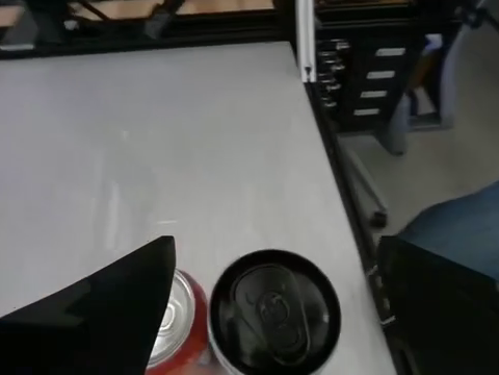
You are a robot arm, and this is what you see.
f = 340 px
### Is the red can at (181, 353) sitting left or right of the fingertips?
Hmm, left.

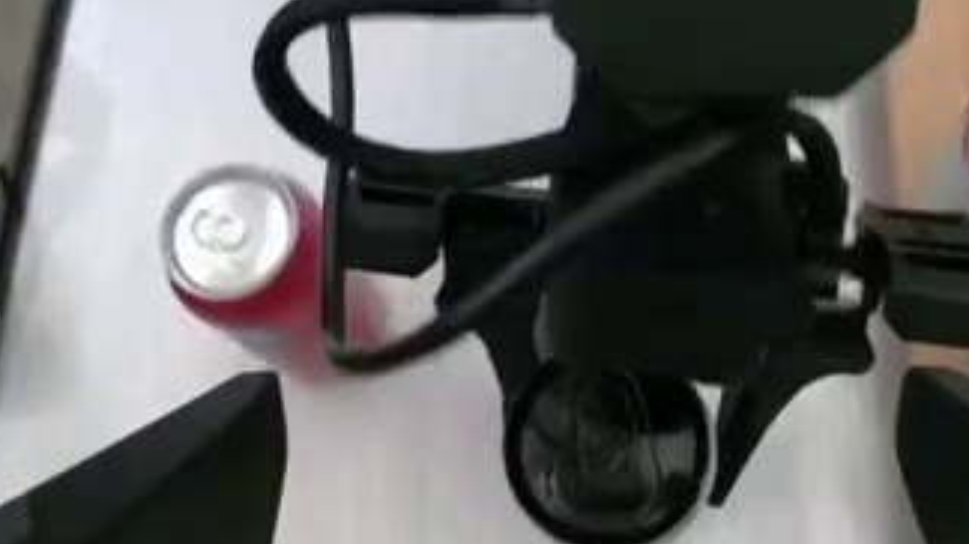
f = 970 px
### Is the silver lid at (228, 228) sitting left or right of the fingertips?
Hmm, left.

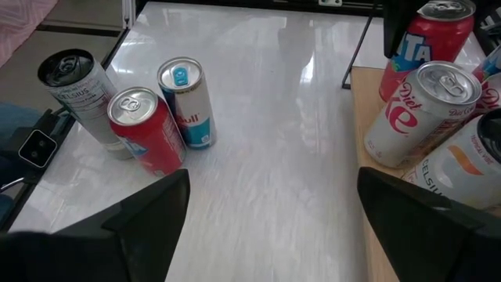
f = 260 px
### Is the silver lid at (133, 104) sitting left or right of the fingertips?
Hmm, left.

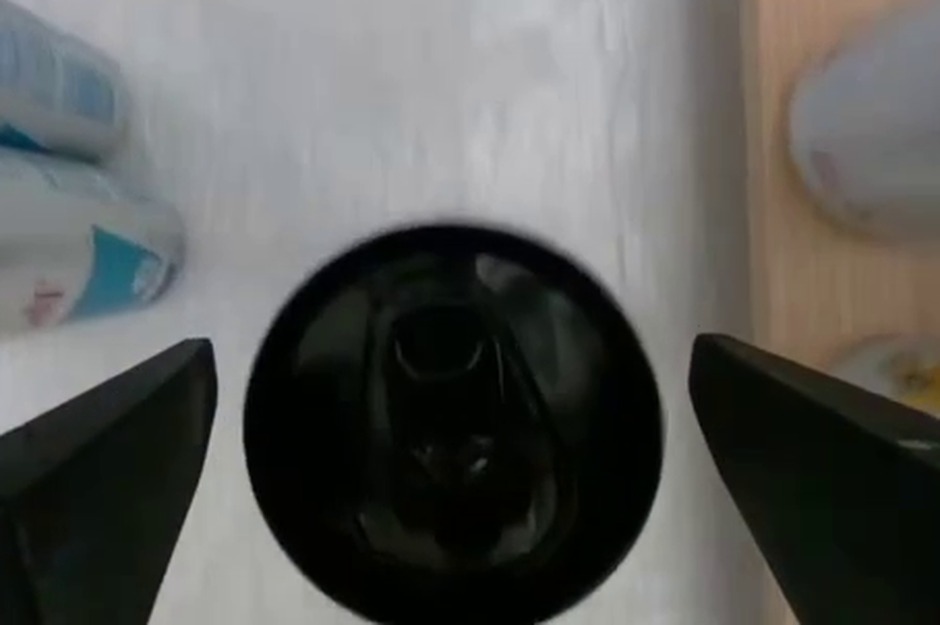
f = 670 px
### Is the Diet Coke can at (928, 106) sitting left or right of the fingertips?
Hmm, right.

